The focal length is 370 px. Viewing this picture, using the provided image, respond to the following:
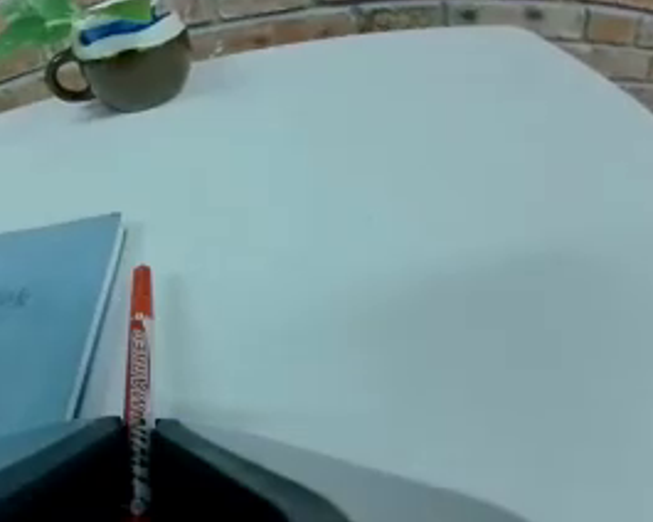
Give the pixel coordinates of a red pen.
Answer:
[134, 360]

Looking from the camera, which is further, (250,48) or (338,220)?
(250,48)

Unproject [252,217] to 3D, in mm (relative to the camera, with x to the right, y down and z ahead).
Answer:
(-36, -22, 187)

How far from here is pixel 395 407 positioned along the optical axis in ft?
0.426

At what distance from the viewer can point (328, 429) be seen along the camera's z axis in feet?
0.404

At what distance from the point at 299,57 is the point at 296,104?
101mm

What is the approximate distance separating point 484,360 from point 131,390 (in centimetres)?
12.3

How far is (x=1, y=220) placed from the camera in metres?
0.179

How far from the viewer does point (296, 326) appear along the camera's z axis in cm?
14.7

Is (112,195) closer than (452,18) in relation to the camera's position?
Yes

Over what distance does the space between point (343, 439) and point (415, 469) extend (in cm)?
2.5

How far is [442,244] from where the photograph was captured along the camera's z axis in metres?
0.179

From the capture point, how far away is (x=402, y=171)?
215 mm

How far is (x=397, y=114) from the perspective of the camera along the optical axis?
257mm

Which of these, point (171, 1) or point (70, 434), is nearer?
point (70, 434)

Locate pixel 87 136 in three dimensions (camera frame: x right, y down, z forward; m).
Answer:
(-0.187, -0.106, 0.251)

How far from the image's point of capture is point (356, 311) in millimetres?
154

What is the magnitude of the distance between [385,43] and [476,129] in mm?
170
